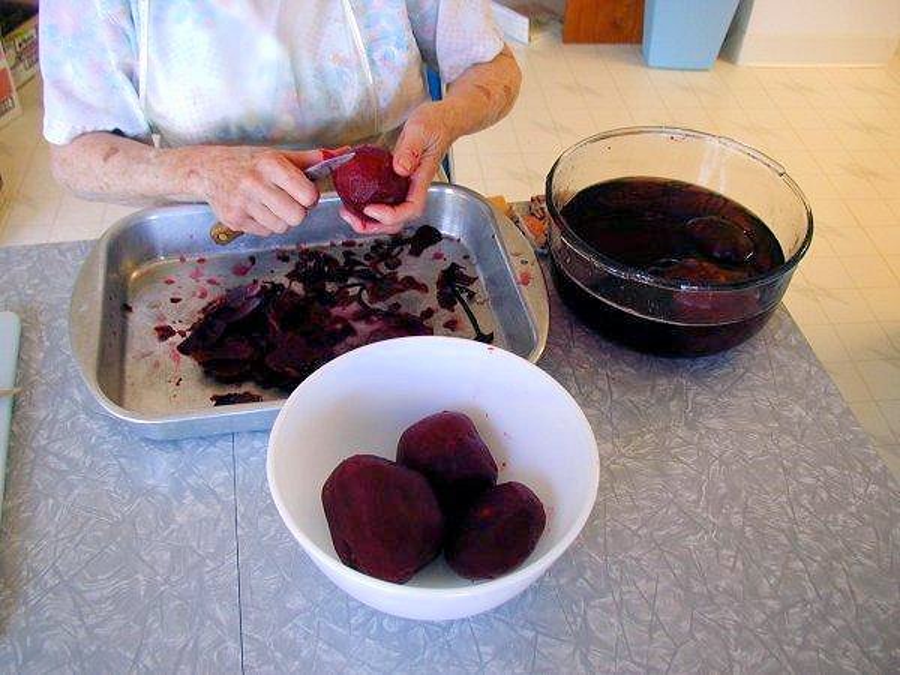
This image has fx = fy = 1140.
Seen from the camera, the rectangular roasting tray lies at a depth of 106.5 cm.
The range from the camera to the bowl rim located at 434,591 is 72.0 cm.
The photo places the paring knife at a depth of 97.7 cm.
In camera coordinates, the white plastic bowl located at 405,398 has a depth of 85.7 cm.
